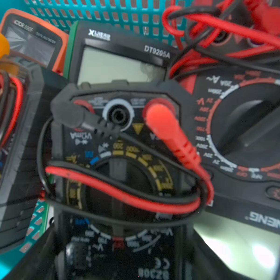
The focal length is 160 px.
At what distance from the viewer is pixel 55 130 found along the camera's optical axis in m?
0.07

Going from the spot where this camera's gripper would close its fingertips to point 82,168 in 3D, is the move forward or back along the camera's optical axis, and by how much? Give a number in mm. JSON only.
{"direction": "back", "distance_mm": 29}

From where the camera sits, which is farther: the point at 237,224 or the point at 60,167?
the point at 237,224

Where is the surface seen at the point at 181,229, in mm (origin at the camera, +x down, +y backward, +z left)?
(36, -72, -17)

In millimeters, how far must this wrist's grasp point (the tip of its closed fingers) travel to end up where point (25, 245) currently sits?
110

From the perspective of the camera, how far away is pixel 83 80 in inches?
4.35

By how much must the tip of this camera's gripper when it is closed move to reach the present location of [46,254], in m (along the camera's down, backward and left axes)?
(-0.006, 0.035, 0.026)

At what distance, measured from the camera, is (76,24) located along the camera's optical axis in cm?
10.5

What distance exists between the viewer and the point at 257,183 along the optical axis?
100 millimetres

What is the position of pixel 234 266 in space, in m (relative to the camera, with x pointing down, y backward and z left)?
(0.075, -0.110, -0.059)

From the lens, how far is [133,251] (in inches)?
2.81

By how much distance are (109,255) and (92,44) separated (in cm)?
11.9

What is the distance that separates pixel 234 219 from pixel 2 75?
6.05 inches

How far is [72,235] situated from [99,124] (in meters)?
0.05

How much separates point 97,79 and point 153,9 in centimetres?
8.8

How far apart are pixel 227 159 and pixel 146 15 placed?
0.456 ft

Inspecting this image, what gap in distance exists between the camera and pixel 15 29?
13.4 cm

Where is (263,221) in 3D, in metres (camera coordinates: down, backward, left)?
(0.044, -0.102, -0.070)

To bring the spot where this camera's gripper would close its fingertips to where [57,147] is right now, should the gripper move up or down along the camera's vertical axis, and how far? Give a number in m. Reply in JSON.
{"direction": "up", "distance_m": 0.046}

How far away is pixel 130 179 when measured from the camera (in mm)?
72

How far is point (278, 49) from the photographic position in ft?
0.28

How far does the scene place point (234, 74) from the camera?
0.09 metres

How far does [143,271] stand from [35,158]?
7.9 cm

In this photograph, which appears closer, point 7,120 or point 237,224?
point 7,120
